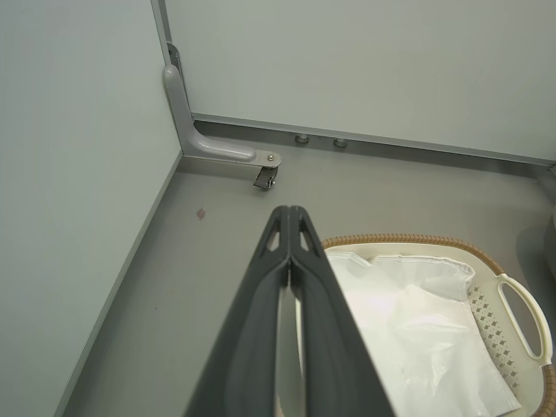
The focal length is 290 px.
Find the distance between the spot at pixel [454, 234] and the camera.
Around 61.1 cm.
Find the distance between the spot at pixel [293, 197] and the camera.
Around 64.0 cm.
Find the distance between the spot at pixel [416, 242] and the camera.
Around 42.0 cm.
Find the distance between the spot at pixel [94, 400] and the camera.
Around 39.1 cm.
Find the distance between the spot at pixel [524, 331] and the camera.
Around 49.2 cm.
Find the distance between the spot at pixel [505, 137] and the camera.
Around 64.7 cm.
